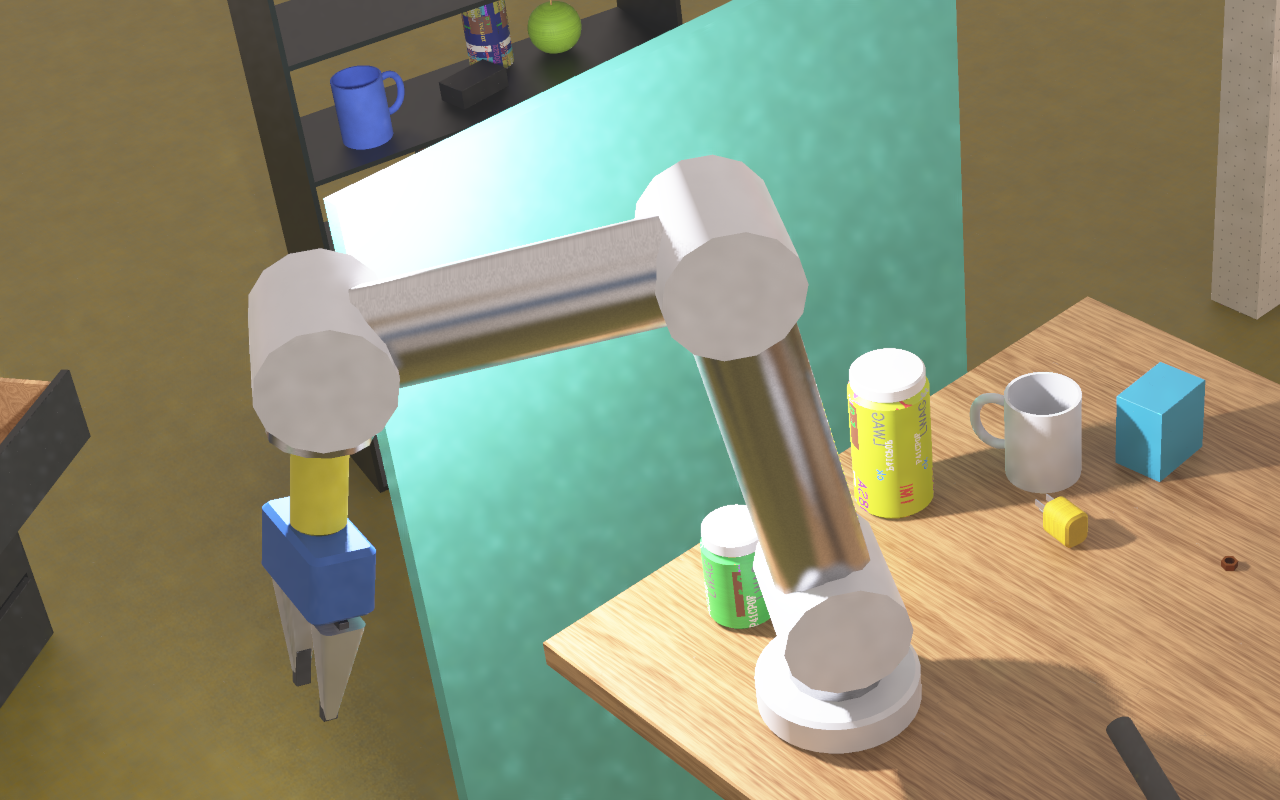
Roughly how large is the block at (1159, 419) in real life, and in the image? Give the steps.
True size ≈ 11.1 cm
Edges: (1156, 480), (1162, 363)
Apparent size = √((1162 − 1156)² + (480 − 363)²) = 117 px
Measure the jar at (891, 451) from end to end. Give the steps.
True size ≈ 16.1 cm
Edges: (885, 349), (896, 518)
Apparent size = √((896 − 885)² + (518 − 349)²) = 169 px
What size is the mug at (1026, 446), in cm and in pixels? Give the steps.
True size ≈ 11.0 cm
Edges: (1026, 374), (1026, 490)
Apparent size = 490 − 374 = 116 px
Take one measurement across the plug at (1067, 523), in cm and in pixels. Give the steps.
True size ≈ 5.6 cm
Edges: (1036, 500), (1085, 537)
Apparent size = √((1085 − 1036)² + (537 − 500)²) = 61 px
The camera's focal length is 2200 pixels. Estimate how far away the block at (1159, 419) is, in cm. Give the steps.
Distance from the camera = focal length × true size ÷ apparent size = 2200 × 11.1 ÷ 117 = 208.7 cm
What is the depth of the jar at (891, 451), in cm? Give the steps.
Distance from the camera = focal length × true size ÷ apparent size = 2200 × 16.1 ÷ 169 = 209.6 cm
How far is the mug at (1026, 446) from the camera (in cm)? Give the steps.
Distance from the camera = focal length × true size ÷ apparent size = 2200 × 11.0 ÷ 116 = 208.6 cm
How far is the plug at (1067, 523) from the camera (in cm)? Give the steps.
Distance from the camera = focal length × true size ÷ apparent size = 2200 × 5.6 ÷ 61 = 202.0 cm
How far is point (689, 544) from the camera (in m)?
2.371
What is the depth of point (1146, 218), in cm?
373.2
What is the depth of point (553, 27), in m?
3.222
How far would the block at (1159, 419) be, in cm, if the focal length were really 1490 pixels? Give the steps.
Distance from the camera = focal length × true size ÷ apparent size = 1490 × 11.1 ÷ 117 = 141.4 cm
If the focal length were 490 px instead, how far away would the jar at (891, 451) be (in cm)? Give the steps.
Distance from the camera = focal length × true size ÷ apparent size = 490 × 16.1 ÷ 169 = 46.7 cm
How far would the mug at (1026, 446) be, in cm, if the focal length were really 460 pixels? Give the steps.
Distance from the camera = focal length × true size ÷ apparent size = 460 × 11.0 ÷ 116 = 43.6 cm
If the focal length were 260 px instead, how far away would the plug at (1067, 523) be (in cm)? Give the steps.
Distance from the camera = focal length × true size ÷ apparent size = 260 × 5.6 ÷ 61 = 23.9 cm
